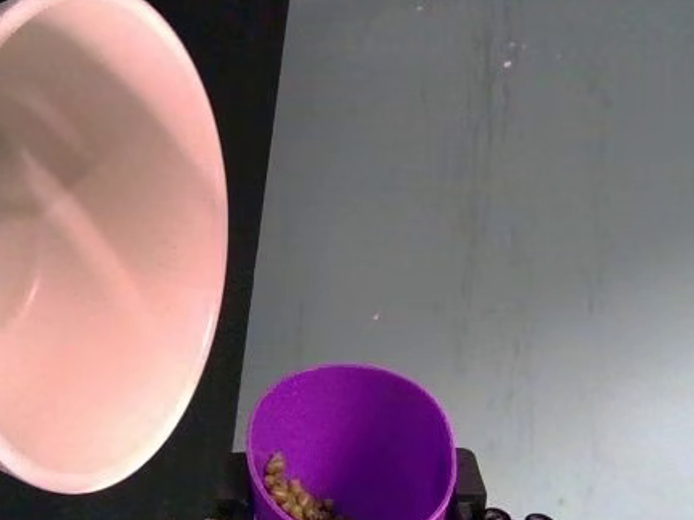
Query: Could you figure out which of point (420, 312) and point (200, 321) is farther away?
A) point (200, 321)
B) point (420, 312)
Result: B)
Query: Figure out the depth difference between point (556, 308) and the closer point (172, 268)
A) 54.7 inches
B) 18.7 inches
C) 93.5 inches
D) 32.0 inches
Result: B)
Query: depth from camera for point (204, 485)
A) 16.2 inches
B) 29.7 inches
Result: A)
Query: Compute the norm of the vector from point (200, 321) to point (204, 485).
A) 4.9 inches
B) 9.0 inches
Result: B)
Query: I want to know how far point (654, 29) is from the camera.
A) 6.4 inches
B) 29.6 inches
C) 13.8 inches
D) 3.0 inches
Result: B)
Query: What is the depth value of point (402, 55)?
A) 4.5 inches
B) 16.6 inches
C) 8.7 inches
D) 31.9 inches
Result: D)
